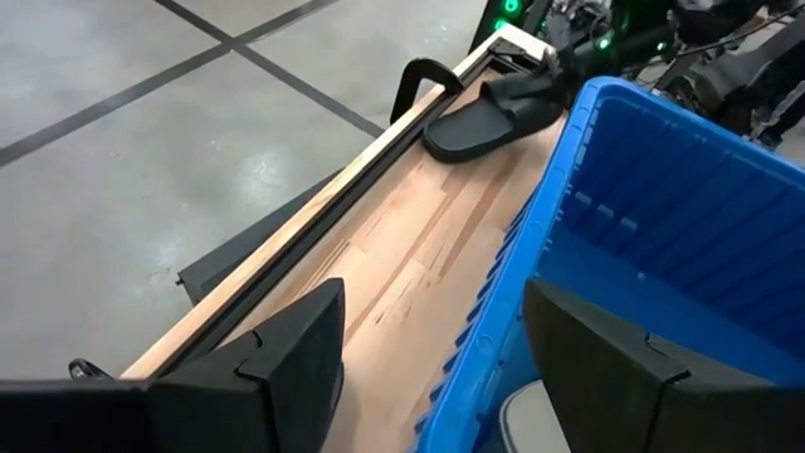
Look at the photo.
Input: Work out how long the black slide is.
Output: 192 millimeters
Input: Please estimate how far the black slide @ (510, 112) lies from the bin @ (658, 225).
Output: 248 millimeters
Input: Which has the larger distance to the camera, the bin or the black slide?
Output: the black slide
